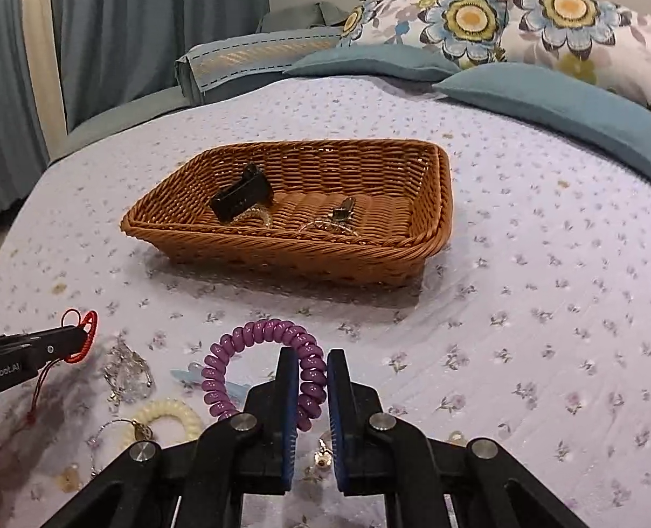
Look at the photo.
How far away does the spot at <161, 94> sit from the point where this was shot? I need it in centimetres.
159.7 centimetres
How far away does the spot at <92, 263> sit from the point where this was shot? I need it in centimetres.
30.7 centimetres
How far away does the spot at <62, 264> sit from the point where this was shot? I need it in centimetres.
31.0 centimetres
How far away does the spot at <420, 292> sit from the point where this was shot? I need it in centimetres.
24.0 centimetres
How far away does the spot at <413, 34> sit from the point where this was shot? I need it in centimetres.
84.0 centimetres
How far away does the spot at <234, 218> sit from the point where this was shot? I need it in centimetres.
30.1 centimetres
